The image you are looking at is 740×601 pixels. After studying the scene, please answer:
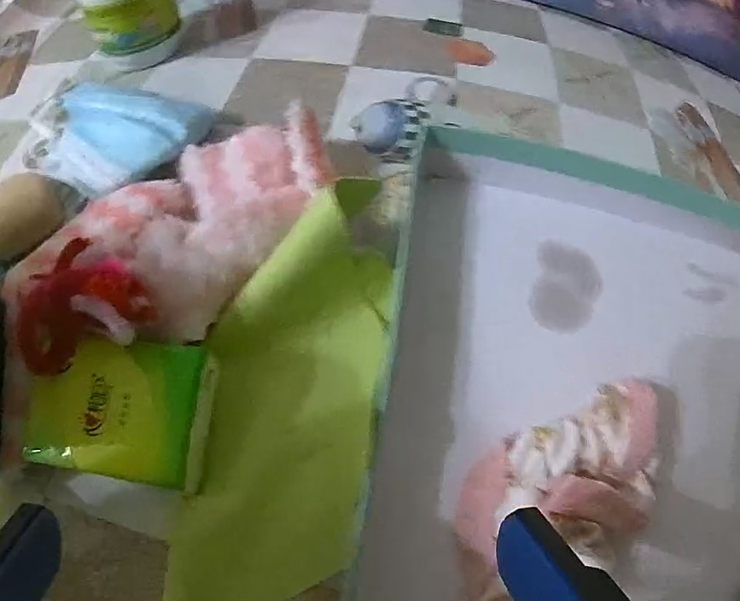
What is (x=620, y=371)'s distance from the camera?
19.6cm

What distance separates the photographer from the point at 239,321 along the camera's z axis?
0.180 meters

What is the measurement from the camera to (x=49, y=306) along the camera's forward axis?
0.147m

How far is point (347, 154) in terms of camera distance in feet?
0.827

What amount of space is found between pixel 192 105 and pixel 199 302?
0.130m

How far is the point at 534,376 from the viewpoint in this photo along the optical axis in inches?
7.60

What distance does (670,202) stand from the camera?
0.225 meters

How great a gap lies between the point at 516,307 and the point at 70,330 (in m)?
0.167

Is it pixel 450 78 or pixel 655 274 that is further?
pixel 450 78

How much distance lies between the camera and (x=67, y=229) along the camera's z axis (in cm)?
18.1

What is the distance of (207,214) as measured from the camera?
8.01 inches

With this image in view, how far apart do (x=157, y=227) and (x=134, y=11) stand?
0.575ft

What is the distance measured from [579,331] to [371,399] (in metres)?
0.091

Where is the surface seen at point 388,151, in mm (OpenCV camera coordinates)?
(11, -74, 254)

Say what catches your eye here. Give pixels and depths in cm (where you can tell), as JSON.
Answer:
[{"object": "pink fluffy cloth", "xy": [214, 214], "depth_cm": 18.8}, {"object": "pink scrunchie", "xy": [581, 453], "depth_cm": 15.2}, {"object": "blue mask", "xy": [120, 133], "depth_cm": 23.0}, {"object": "green cloth", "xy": [291, 419], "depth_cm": 18.0}, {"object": "tray", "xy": [649, 172]}]

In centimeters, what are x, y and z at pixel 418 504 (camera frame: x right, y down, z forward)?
(1.8, 6.8, 16.6)

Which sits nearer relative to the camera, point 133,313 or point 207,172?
point 133,313

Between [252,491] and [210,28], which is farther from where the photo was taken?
[210,28]
